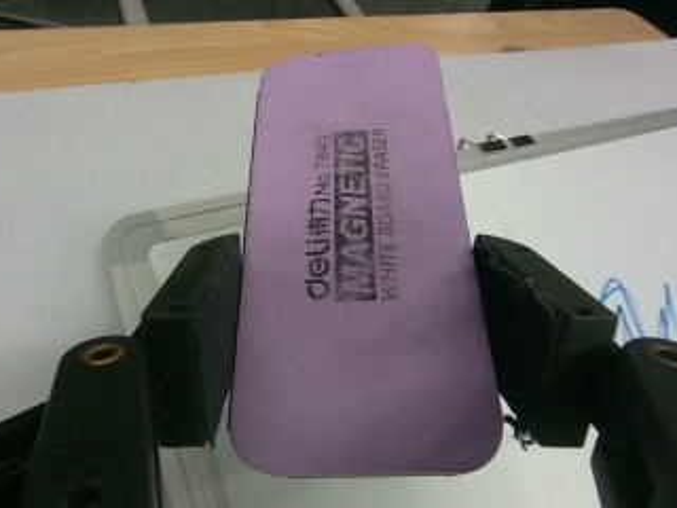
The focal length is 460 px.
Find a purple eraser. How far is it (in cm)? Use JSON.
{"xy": [367, 398], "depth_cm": 8.6}
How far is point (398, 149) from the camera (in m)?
0.101
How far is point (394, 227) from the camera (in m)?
0.095
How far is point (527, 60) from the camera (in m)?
0.385
